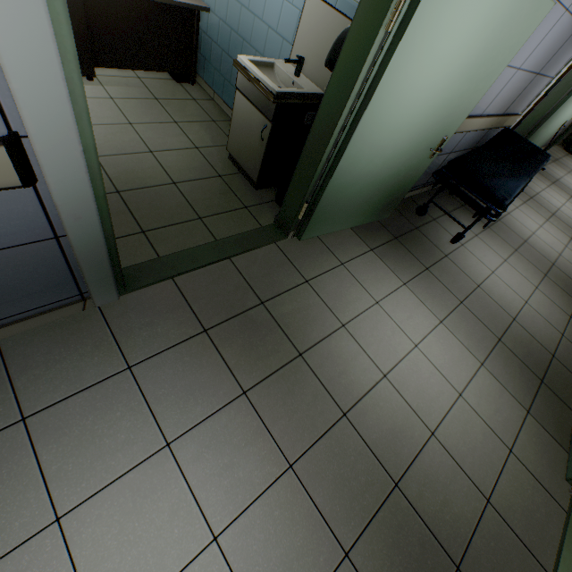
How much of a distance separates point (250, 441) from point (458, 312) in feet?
8.09

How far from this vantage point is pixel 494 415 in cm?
237

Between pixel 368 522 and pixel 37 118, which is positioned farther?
pixel 368 522

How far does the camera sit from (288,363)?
6.72ft

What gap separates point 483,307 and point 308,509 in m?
2.77

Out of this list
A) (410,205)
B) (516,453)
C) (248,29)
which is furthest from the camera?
(410,205)

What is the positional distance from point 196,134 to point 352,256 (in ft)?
7.53

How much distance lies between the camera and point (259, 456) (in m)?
1.66

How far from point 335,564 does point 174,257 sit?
2.14 metres

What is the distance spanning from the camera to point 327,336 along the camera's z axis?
229cm

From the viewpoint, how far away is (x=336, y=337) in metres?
2.31

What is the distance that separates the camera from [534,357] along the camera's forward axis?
296cm

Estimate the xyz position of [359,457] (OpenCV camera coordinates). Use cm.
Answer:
(47, 110, 183)

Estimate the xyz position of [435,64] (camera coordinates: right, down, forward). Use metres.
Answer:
(0.97, -1.44, 1.86)

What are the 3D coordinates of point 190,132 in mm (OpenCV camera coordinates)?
(-1104, -1777, 3316)

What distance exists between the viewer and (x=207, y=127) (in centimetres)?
350

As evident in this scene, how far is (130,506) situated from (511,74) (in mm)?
4893

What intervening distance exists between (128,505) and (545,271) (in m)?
5.44

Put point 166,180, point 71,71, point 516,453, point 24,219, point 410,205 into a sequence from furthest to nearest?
point 410,205 > point 166,180 > point 516,453 > point 24,219 > point 71,71

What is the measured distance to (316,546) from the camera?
150 cm

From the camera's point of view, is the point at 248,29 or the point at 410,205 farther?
the point at 410,205

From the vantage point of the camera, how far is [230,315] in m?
2.12

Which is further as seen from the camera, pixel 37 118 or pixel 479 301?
pixel 479 301
